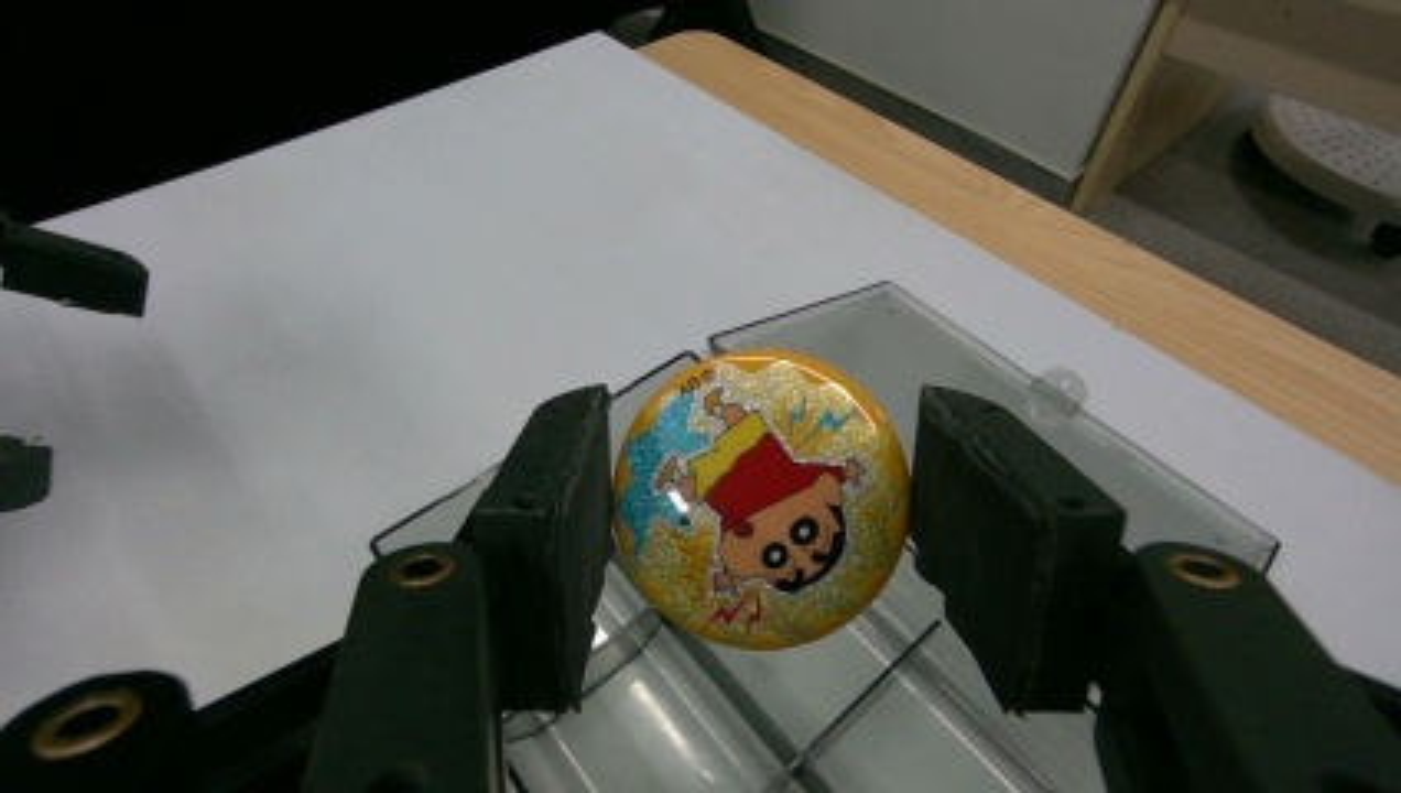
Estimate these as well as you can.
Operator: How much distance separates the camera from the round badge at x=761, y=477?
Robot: It's 9.0cm away.
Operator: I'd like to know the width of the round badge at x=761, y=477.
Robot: About 3.8cm, judging by the image.
